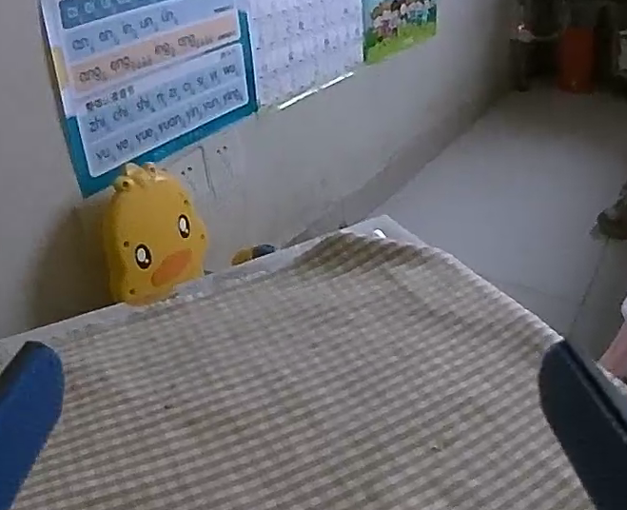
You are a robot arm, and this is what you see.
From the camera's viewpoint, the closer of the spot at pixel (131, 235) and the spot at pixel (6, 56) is the spot at pixel (6, 56).
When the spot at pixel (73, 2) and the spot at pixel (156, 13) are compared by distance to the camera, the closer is the spot at pixel (73, 2).
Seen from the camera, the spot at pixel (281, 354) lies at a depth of 44.3 cm.
